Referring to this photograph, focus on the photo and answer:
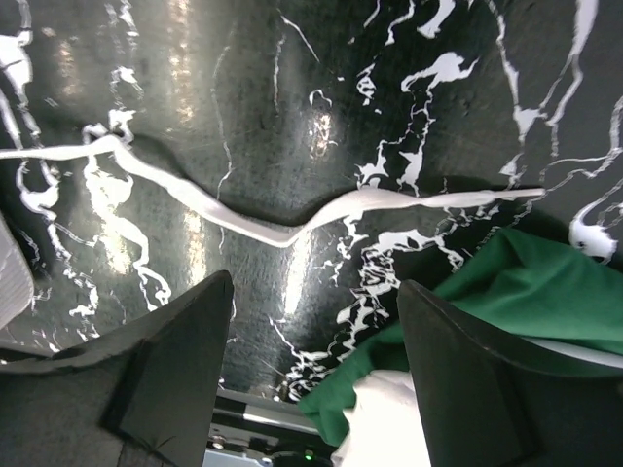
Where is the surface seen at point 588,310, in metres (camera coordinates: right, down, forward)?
(0.114, 0.031, 0.158)

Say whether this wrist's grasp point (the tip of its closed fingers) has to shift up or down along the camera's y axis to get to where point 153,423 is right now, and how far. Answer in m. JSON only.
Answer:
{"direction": "down", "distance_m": 0.020}

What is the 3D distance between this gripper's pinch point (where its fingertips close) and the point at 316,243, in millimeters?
42

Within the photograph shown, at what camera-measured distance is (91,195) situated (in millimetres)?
186

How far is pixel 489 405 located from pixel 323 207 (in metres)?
0.111

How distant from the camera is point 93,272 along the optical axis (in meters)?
0.231

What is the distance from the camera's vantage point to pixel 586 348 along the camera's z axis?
0.610 ft

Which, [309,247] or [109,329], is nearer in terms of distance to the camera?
[309,247]

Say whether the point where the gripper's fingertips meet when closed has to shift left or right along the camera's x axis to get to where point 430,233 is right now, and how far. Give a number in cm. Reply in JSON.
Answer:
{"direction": "right", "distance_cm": 5.4}

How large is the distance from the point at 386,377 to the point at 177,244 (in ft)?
0.417

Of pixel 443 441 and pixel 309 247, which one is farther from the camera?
pixel 309 247

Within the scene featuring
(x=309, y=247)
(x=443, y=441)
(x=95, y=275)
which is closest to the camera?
(x=443, y=441)

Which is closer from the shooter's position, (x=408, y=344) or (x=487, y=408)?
(x=487, y=408)

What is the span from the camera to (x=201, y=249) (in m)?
0.202

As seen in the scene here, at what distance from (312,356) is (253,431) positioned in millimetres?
147

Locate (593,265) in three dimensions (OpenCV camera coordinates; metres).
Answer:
(0.117, 0.012, 0.159)

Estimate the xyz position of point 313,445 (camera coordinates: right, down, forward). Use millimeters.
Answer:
(-1, 195, 355)

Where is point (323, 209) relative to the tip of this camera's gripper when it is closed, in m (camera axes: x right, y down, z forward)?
(0.005, -0.032, 0.019)

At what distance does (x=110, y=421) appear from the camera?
0.064m

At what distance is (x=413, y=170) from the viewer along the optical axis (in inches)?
5.99

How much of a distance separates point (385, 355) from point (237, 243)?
0.331ft

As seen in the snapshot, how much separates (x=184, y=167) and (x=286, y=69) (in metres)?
0.065

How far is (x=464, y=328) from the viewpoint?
0.301ft

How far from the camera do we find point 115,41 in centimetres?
13.3

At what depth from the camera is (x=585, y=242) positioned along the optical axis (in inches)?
6.45

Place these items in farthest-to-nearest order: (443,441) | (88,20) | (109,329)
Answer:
(109,329) > (88,20) > (443,441)

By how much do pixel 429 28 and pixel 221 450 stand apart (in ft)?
1.411
